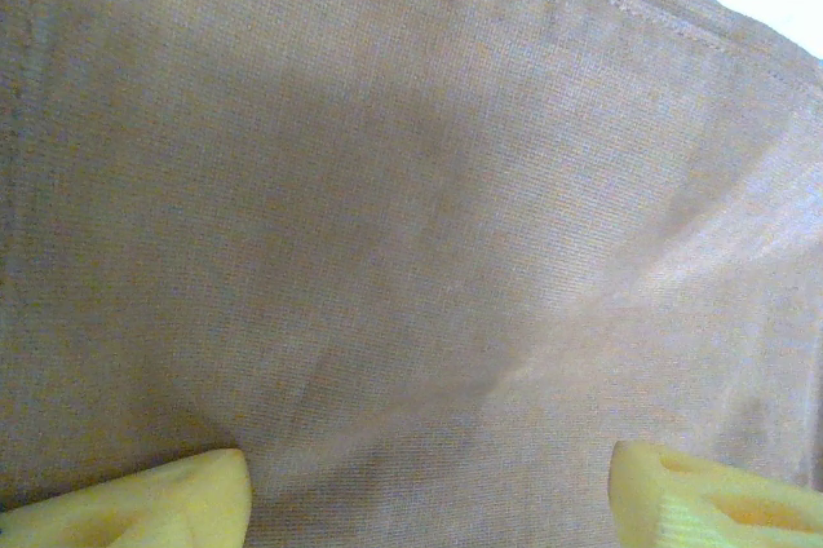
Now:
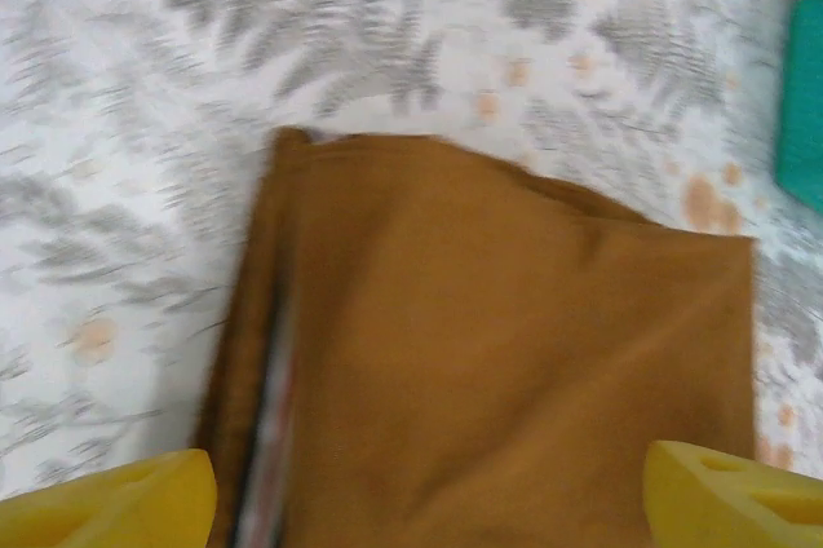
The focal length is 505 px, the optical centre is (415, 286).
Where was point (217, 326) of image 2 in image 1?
out of view
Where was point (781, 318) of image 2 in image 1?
out of view
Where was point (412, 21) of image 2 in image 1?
out of view
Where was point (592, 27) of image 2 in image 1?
out of view
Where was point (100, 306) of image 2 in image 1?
out of view
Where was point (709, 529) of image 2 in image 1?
on the gripper
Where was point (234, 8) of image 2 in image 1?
out of view
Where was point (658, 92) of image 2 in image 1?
out of view
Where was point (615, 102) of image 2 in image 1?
out of view
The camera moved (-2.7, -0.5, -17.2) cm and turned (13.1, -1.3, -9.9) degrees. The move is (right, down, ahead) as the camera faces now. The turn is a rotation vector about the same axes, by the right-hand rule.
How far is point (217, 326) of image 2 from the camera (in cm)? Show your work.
In image 1: out of view, so can't triangulate
Depth by eye ≈ 22.4 cm
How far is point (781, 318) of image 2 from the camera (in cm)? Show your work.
In image 1: out of view, so can't triangulate
Depth by eye ≈ 45.0 cm
